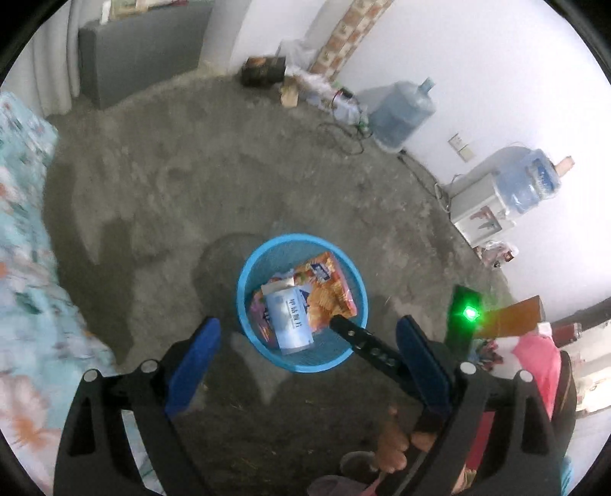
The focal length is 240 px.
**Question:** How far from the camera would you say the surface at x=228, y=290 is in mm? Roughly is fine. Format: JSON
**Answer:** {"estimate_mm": 563}

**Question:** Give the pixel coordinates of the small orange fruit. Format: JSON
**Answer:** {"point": null}

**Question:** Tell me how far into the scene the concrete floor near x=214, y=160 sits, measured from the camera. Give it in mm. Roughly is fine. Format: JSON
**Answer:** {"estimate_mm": 674}

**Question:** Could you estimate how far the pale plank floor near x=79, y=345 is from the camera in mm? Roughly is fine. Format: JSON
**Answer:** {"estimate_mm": null}

